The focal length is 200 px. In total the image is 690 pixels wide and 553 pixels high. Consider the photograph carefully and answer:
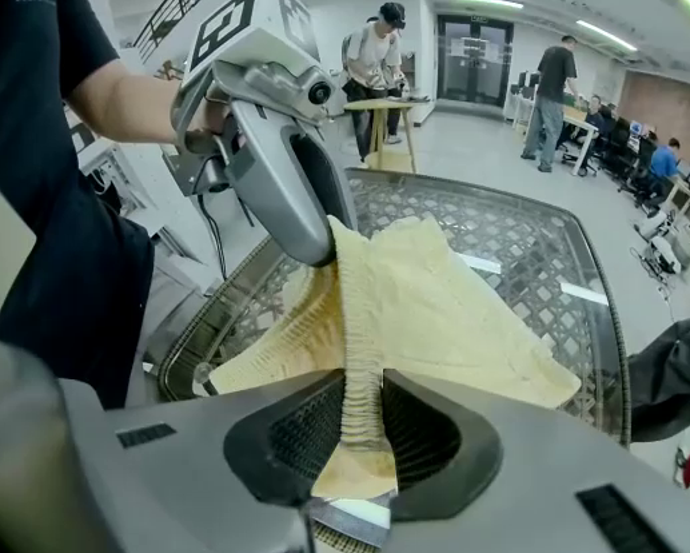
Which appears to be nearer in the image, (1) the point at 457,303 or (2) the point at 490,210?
(1) the point at 457,303

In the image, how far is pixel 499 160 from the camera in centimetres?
192.7

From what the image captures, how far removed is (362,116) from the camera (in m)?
1.630

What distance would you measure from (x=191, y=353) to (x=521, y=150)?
155.95 inches

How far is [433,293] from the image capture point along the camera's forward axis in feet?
0.743

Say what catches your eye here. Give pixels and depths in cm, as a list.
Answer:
- pants (450, 313): 20.7 cm
- waistband (361, 385): 10.2 cm

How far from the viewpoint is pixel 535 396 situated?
0.133m

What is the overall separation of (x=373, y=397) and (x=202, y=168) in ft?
0.618

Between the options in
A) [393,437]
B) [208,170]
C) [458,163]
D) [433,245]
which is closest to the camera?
[393,437]

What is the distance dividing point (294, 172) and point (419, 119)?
4.207 meters

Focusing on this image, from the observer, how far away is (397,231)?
0.999 feet

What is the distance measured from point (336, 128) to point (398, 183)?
3.224m

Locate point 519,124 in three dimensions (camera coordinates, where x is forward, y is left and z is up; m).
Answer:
(2.636, -3.485, 3.103)

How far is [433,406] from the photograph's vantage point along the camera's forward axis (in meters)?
0.062

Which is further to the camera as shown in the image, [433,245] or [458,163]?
[458,163]

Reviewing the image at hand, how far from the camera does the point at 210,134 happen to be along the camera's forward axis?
0.339 ft

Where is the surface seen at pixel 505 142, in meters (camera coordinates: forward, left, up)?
(2.312, -2.537, 2.176)

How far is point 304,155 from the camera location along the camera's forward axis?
0.143 m
